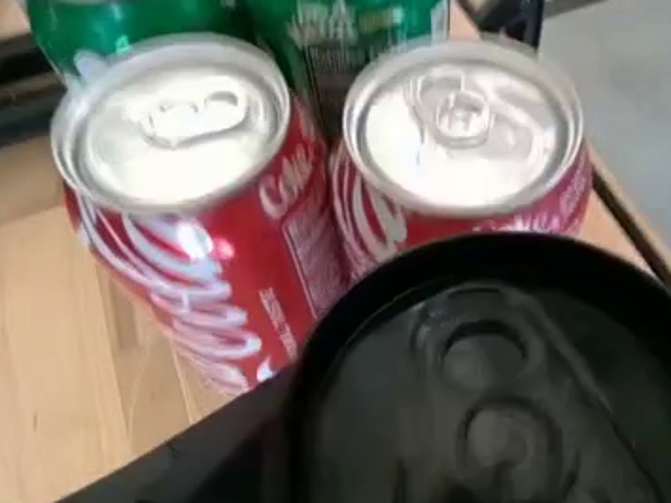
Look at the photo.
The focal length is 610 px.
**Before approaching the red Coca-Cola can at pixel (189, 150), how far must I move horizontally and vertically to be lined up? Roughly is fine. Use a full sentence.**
Getting the TCP in line with the red Coca-Cola can at pixel (189, 150) takes 0.06 metres left and 0.04 metres up.

